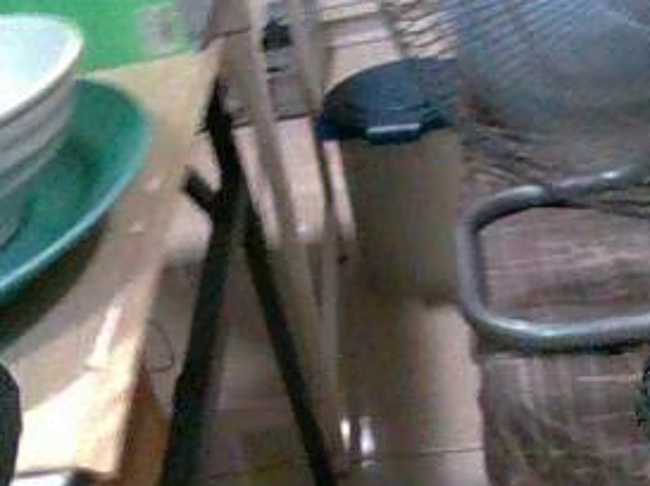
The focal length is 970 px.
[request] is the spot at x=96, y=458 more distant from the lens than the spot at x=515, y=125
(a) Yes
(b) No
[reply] b
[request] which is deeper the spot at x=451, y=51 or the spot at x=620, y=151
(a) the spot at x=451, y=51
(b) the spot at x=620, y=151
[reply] b
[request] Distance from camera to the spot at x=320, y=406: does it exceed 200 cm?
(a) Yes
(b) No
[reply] b
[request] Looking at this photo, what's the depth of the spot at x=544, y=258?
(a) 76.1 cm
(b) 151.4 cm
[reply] a
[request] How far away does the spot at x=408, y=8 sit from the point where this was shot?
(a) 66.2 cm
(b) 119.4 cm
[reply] a
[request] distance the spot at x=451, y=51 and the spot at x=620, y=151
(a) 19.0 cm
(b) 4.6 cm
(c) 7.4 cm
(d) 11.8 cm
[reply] a
